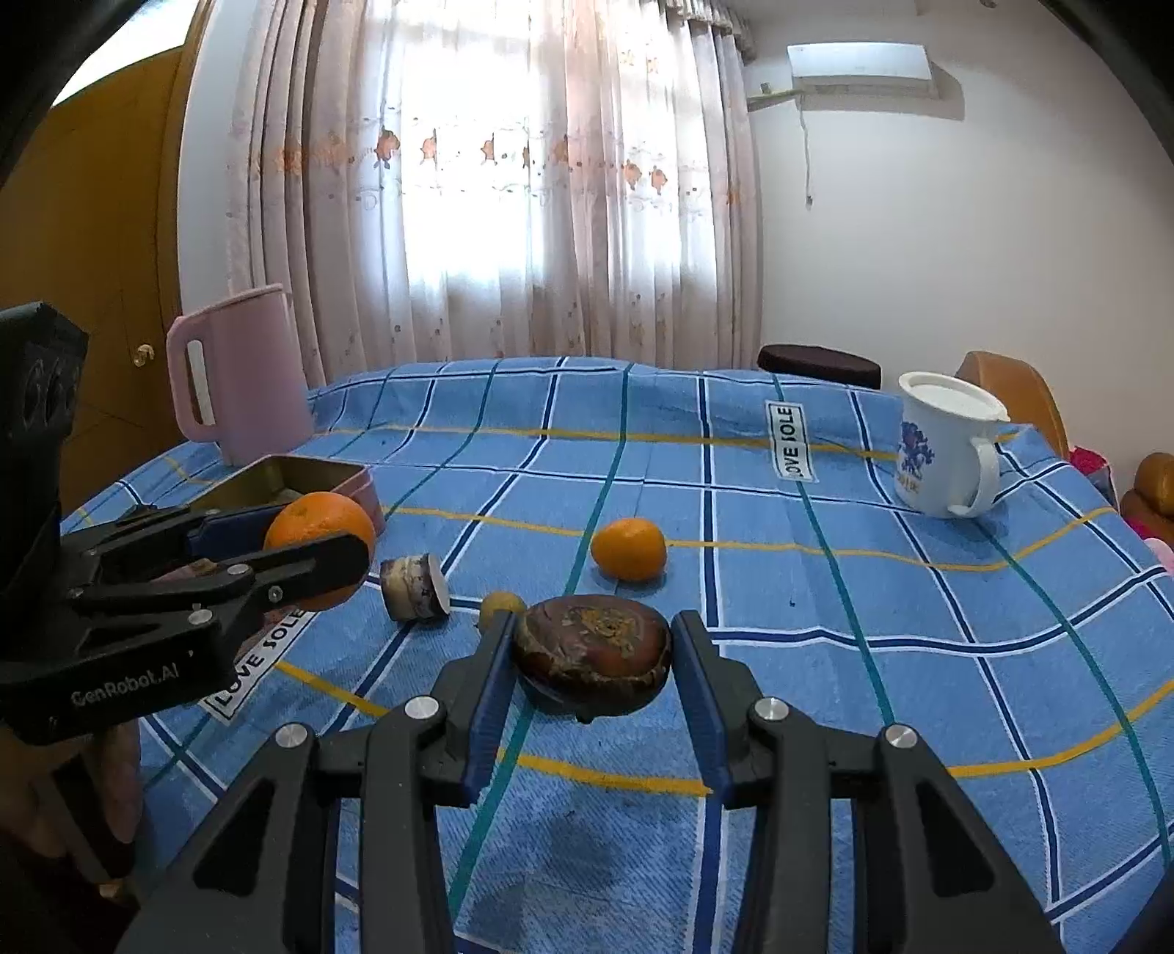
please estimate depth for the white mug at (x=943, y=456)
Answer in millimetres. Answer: Its depth is about 258 millimetres.
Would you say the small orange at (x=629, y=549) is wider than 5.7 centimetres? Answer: no
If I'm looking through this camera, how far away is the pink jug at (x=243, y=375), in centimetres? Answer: I'd estimate 40.6 centimetres.
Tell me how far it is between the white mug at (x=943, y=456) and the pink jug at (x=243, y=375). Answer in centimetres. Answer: I get 70.8 centimetres.
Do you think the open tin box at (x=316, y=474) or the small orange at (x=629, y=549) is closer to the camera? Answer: It's the small orange.
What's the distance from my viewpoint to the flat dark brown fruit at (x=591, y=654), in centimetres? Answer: Around 9.9 centimetres.
